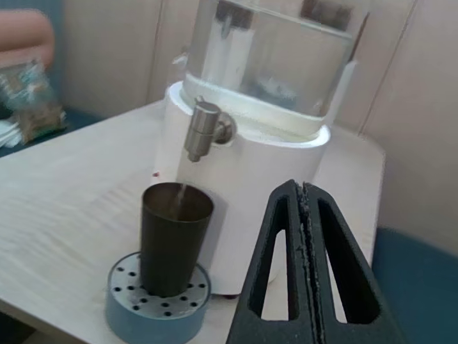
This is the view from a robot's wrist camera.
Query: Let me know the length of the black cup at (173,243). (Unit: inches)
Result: 5.2 in
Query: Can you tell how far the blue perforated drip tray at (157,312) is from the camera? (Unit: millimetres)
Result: 450 mm
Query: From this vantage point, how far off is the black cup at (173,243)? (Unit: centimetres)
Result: 42.9 cm
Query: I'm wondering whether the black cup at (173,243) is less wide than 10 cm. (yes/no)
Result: yes
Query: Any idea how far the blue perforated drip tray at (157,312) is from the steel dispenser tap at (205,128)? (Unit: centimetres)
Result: 20.5 cm
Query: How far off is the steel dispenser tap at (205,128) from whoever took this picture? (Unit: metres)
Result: 0.396 m
